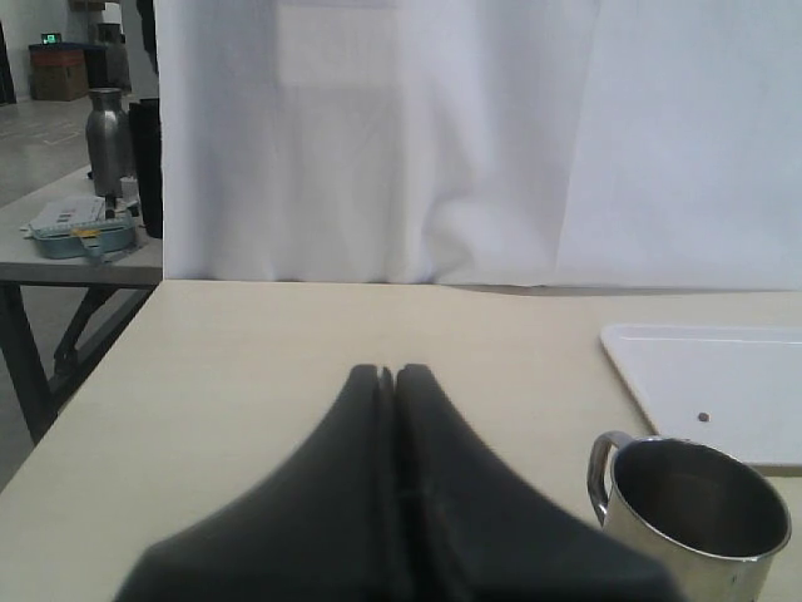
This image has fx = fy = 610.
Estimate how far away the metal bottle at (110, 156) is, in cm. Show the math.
Actual span ≈ 18.0 cm
Edges: (102, 87), (115, 194)
Apparent span = √((115 − 102)² + (194 − 87)²) = 108 px
Distance from the camera = focal length × actual span / apparent span = 610 × 18.0 / 108 = 101.7 cm
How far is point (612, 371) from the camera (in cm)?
56.9
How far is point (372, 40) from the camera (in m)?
0.61
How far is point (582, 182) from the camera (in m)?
0.67
